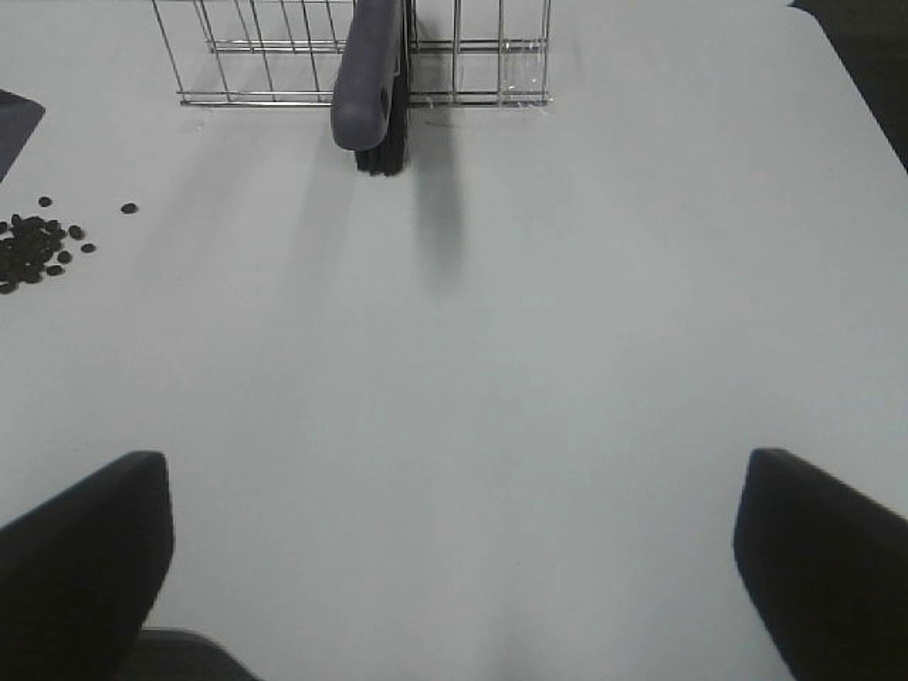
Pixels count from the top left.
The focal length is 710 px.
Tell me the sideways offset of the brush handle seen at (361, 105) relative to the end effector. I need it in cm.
Just about 4 centimeters to the left.
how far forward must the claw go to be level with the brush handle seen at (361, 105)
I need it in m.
0.26 meters forward.
